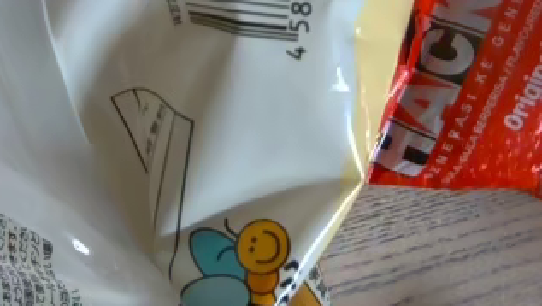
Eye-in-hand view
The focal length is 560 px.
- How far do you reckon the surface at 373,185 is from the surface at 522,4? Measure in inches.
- 3.0 in
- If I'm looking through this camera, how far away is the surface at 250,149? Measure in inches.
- 3.2 in
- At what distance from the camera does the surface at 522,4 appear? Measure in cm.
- 18.4 cm
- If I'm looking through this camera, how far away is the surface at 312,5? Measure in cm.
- 7.9 cm
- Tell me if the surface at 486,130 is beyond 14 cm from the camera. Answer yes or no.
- yes
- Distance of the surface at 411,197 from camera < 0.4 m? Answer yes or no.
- yes
